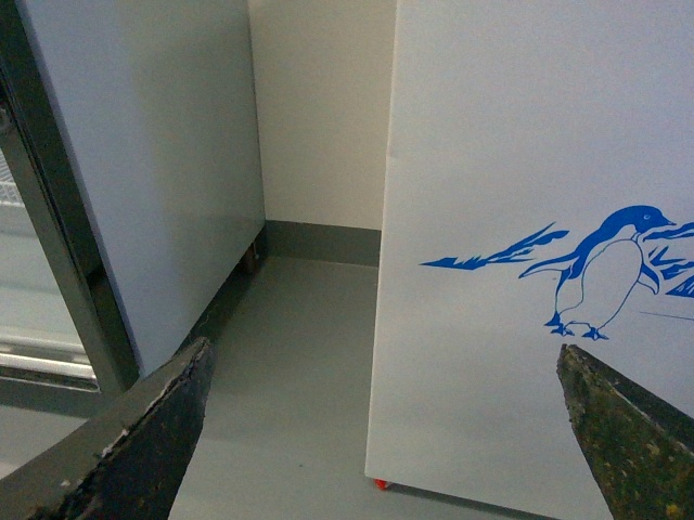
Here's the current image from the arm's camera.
Question: Checking: how far is the surface at (351,495) from the surface at (625,287) (m)?
Answer: 0.440 meters

Question: Checking: how far is the surface at (396,401) from the surface at (508,338) (m)?
Answer: 0.148 meters

Question: Checking: how far is the surface at (425,294) from the surface at (46,243) (m)?
Answer: 0.397 meters

Question: If I'm looking through this camera, how far away is the surface at (46,243) (m)?
Answer: 0.453 meters

Question: Give me the depth of the surface at (625,287). (Unit: m)
Answer: 0.346 meters

Question: The surface at (535,42) nearer to the lens than the surface at (508,338)? Answer yes or no.
Answer: yes

Question: How much distance separates the camera from the surface at (351,495) (m)?
Answer: 0.588 meters

Question: What distance is the surface at (425,294) from the camera at (m)?
Answer: 0.390 meters

